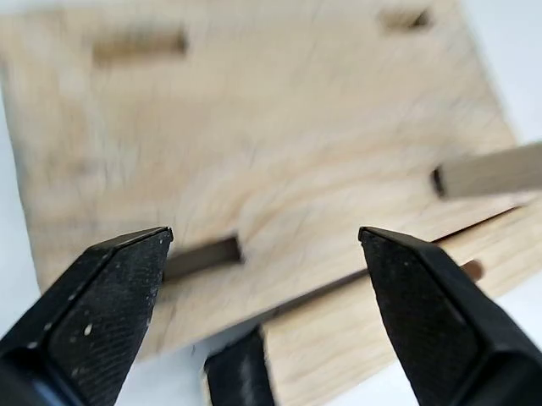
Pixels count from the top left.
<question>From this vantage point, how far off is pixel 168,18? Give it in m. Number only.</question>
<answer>0.126</answer>
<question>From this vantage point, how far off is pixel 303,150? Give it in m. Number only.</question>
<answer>0.128</answer>
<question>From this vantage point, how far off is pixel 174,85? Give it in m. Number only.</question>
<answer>0.120</answer>
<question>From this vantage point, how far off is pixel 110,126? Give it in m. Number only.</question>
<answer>0.111</answer>
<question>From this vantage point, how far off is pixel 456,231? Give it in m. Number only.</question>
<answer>0.141</answer>
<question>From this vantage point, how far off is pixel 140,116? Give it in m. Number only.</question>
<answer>0.114</answer>
